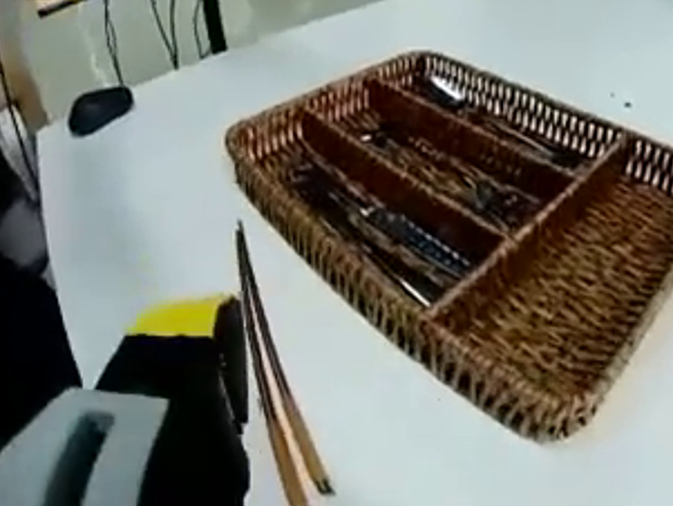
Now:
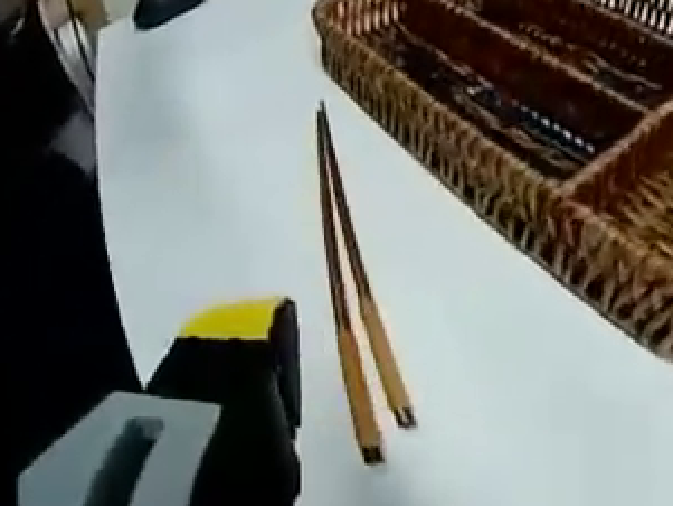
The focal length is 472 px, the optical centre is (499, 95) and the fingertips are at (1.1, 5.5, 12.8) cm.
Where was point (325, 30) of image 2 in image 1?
[236, 158]
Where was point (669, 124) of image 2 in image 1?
[529, 242]
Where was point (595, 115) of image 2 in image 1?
[465, 236]
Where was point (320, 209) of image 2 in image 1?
[244, 319]
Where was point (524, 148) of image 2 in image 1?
[408, 267]
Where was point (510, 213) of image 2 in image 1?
[393, 326]
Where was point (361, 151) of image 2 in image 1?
[274, 266]
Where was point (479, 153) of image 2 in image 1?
[363, 280]
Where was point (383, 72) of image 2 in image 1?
[285, 205]
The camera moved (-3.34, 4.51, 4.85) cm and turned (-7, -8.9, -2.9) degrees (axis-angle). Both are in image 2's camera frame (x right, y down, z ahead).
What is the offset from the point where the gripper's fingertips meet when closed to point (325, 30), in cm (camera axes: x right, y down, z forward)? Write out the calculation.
Same point in image 1: (236, 158)
Lens distortion: too large to triangulate
Depth by eye ~ 32.1 cm
Right of the camera ~ -12.6 cm
Down from the camera ~ -4.7 cm
Offset = (right, down, depth) - fingertips = (-12.6, -4.7, 32.1) - (1.1, 5.5, 12.8) = (-13.7, -10.2, 19.3) cm
Would closing now pinch that exact spot? no
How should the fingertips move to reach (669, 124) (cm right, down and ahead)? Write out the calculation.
Same point in image 1: (529, 242)
Lens distortion: too large to triangulate
Depth by eye ~ 25.4 cm
Right of the camera ~ 9.6 cm
Down from the camera ~ 1.6 cm
Offset = (right, down, depth) - fingertips = (9.6, 1.6, 25.4) - (1.1, 5.5, 12.8) = (8.5, -3.9, 12.6) cm
Would closing now pinch that exact spot? no
